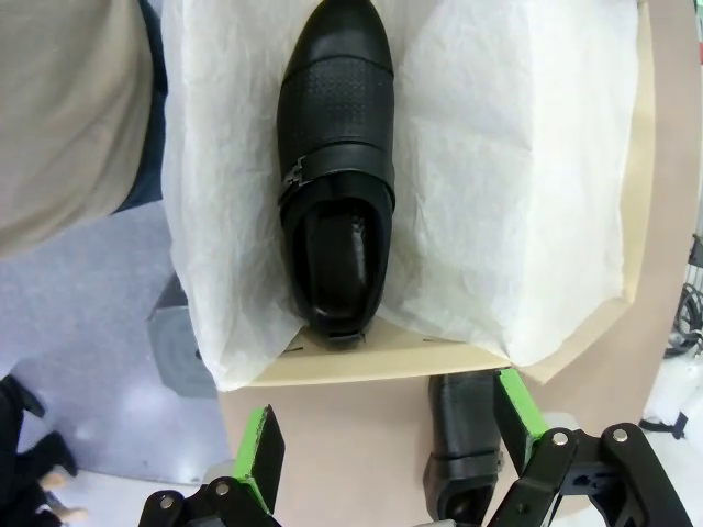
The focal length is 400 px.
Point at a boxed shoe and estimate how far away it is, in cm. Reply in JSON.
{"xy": [335, 165], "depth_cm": 24.7}
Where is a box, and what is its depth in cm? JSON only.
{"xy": [374, 356], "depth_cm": 28.6}
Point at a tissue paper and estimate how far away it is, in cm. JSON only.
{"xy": [516, 165], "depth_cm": 23.1}
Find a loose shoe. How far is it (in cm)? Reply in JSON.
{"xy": [461, 440], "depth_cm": 36.0}
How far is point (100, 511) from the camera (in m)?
1.69
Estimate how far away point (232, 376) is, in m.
0.26
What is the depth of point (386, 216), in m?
0.26
